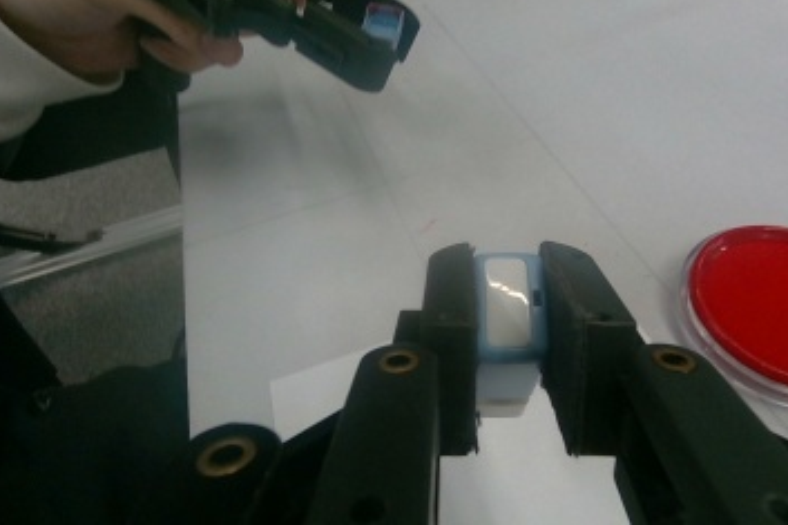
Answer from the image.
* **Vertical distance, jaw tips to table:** 3.4 inches
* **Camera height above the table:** 7.0 inches
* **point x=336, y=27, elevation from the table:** 3.5 inches
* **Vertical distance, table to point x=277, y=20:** 3.6 inches
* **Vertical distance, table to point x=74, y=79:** 2.3 inches
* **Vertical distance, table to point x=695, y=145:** 0.0 inches
